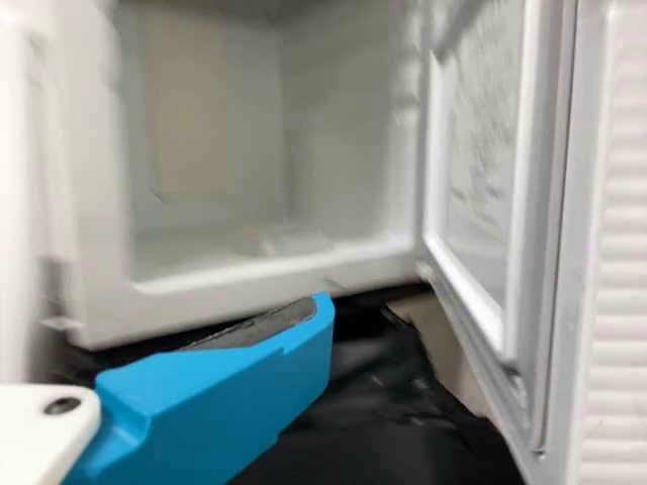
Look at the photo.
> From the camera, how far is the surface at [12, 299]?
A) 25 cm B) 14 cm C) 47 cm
A
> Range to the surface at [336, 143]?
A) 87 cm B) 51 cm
B
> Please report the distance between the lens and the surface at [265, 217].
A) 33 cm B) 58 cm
B
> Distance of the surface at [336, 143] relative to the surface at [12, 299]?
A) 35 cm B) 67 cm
A
